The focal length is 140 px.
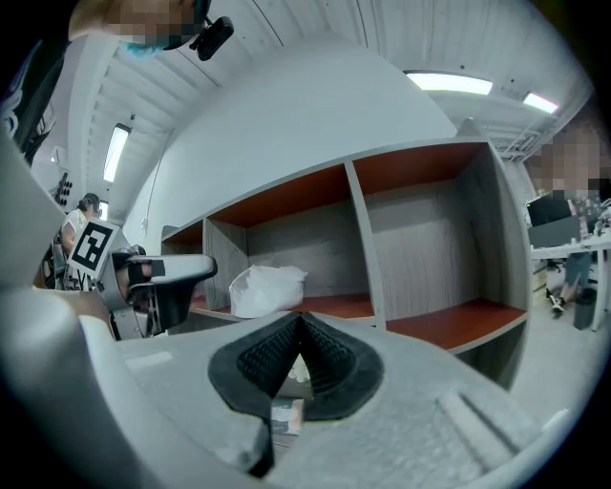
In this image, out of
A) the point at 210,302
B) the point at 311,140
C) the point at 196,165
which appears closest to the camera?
the point at 210,302

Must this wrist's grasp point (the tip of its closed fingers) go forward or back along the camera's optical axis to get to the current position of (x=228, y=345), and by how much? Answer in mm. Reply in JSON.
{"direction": "back", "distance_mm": 48}

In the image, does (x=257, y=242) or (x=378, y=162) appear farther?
(x=257, y=242)

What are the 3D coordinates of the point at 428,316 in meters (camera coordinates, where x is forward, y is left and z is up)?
(0.214, -0.238, -0.144)

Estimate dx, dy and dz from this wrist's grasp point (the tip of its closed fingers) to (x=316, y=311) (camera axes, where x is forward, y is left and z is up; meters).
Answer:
(0.098, -0.022, -0.051)

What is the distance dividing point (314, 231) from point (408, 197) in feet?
0.72

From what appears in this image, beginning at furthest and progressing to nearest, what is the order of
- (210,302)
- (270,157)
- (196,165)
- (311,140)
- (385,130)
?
(196,165) → (270,157) → (311,140) → (385,130) → (210,302)

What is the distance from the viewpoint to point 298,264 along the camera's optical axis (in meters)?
0.34

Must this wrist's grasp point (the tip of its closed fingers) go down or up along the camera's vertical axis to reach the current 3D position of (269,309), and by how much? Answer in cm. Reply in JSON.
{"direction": "down", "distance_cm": 4.9}

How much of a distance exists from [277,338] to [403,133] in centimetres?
46.9

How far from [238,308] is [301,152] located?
0.40 metres

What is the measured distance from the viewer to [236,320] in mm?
220

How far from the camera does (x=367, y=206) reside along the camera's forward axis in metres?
0.29

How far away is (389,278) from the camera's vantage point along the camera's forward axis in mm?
264

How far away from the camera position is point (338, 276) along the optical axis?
0.30 metres

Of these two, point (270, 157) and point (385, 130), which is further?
point (270, 157)

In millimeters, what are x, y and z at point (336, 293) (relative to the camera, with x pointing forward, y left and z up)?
(299, -65, -110)

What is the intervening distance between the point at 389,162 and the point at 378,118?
25.2cm

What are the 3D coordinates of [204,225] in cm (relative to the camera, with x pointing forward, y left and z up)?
(27.6, 22.1, 3.7)

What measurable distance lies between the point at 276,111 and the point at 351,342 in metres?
0.67

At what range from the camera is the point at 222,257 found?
12.02 inches

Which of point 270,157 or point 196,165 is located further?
point 196,165

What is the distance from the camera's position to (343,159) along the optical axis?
184 millimetres

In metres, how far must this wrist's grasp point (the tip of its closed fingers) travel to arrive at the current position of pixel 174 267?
0.14

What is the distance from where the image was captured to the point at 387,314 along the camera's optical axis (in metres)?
0.26

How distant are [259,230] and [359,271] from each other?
0.898 ft

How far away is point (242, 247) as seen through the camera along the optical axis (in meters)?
0.37
